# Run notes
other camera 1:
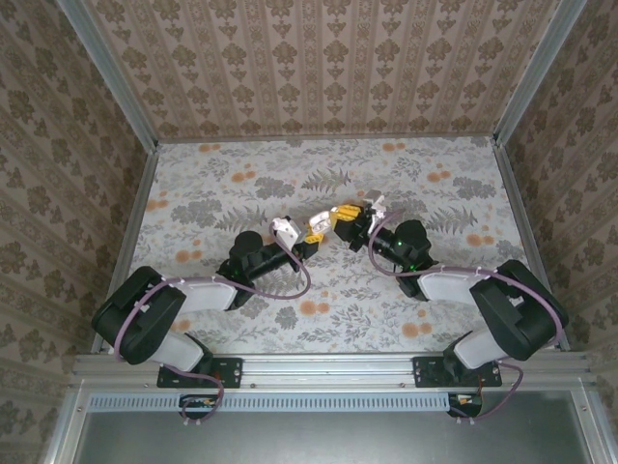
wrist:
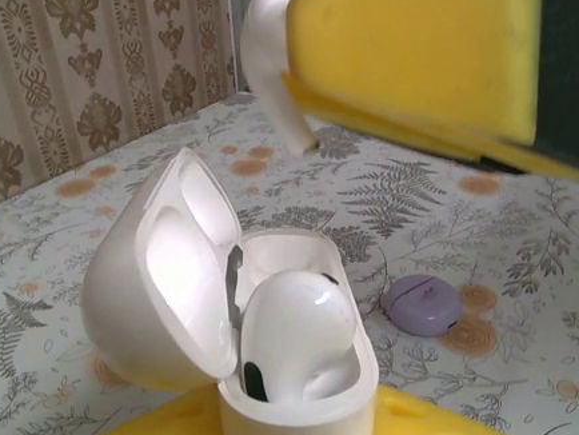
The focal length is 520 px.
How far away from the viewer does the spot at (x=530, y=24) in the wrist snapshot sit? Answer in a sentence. It's roughly 71 millimetres from the lens.
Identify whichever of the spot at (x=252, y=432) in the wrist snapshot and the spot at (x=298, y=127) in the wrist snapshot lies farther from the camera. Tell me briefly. the spot at (x=298, y=127) in the wrist snapshot
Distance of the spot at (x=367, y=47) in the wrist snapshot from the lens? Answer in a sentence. I'd estimate 78 millimetres.
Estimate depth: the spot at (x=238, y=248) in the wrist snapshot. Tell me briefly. Roughly 96 millimetres.
